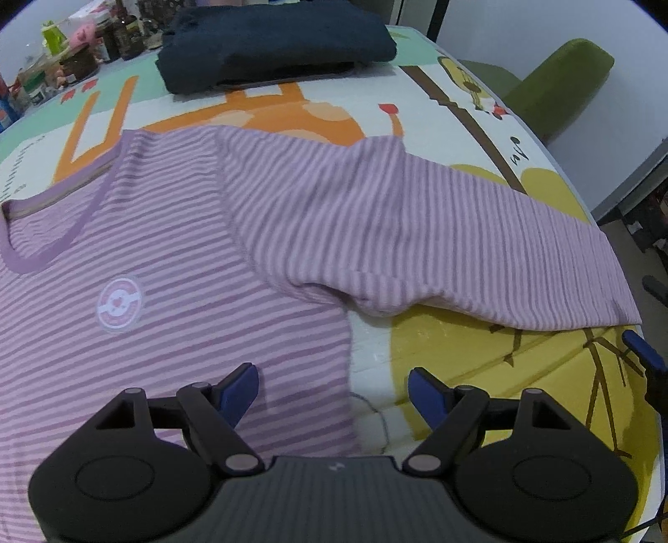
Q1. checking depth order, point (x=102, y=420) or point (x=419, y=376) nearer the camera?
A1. point (x=102, y=420)

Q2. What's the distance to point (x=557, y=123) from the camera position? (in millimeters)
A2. approximately 924 mm

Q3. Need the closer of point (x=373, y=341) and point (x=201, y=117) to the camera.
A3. point (x=373, y=341)

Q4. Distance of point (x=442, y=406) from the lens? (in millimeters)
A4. approximately 103 mm

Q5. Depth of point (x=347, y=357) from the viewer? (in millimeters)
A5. approximately 171 mm

